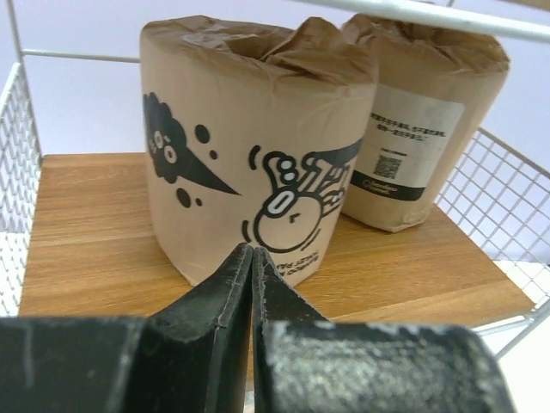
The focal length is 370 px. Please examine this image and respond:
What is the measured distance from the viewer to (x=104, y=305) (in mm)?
177

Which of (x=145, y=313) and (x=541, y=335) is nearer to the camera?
(x=145, y=313)

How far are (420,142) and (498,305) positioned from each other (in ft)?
0.369

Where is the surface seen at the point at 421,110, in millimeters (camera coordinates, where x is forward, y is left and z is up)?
(213, -83, 54)

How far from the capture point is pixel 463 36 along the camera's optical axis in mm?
218

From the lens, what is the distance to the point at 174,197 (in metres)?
0.171

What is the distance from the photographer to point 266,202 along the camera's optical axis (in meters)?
0.153

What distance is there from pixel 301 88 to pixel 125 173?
17.4cm

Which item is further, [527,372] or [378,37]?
[527,372]

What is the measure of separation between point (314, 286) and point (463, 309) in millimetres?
92

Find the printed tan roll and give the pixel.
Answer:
(247, 155)

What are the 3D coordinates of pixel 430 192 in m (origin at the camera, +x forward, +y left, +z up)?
(0.253, -0.105, 0.010)

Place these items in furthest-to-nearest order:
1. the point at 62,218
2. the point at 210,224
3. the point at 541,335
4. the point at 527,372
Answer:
the point at 541,335 > the point at 527,372 > the point at 62,218 > the point at 210,224

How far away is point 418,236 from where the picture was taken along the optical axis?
26.8cm

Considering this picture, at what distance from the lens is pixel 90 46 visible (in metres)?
0.376

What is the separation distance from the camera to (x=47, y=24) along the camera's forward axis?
0.358m

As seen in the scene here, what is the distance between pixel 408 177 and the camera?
23.8 centimetres

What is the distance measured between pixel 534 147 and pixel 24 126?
60.6cm
